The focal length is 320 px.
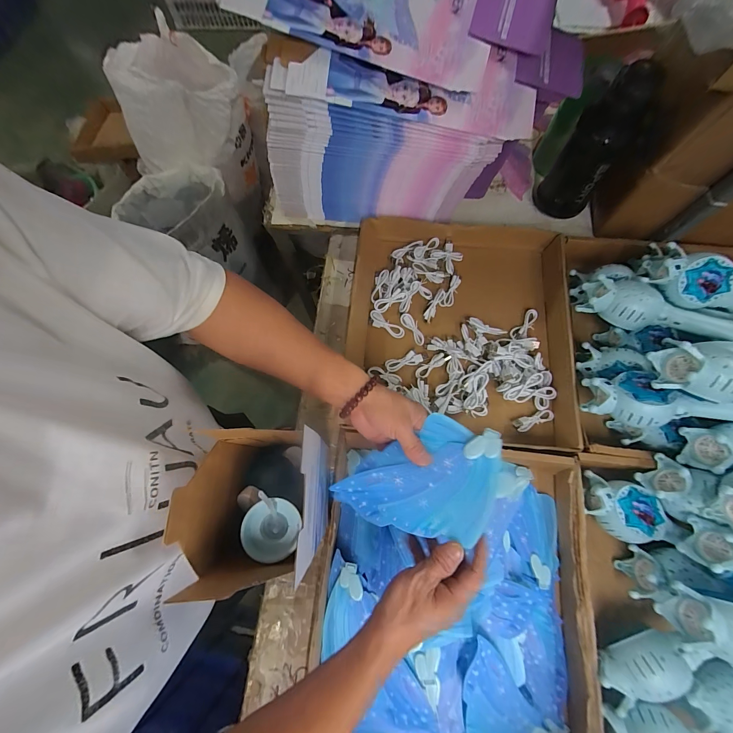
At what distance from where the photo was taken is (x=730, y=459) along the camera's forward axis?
0.401 meters

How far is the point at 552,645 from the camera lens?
1.441ft

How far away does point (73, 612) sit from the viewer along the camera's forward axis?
0.171 metres

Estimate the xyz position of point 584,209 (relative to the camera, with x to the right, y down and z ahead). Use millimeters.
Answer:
(429, -309, 631)

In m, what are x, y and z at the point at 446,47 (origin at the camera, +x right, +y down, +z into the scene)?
(0.105, -0.420, 0.423)

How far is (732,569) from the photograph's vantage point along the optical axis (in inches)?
14.71

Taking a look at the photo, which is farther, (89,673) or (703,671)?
(703,671)

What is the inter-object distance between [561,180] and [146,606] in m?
0.814

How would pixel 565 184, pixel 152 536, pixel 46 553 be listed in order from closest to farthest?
pixel 46 553 < pixel 152 536 < pixel 565 184

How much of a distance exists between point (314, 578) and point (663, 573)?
0.468 metres

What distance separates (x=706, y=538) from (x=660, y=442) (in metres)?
0.126

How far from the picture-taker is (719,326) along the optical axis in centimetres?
47.6

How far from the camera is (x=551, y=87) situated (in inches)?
18.03

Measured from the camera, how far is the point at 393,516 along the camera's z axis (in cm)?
34.2

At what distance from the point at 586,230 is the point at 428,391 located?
47.5cm

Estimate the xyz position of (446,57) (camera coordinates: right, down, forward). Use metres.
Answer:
(0.106, -0.407, 0.423)

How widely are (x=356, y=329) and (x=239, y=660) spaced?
0.905 m

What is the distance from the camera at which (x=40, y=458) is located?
17.0 centimetres

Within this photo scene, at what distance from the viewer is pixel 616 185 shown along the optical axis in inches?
22.88

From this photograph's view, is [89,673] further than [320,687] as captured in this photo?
No

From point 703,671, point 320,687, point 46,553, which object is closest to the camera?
point 46,553

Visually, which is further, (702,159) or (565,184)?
(565,184)

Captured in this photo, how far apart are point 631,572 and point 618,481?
127mm
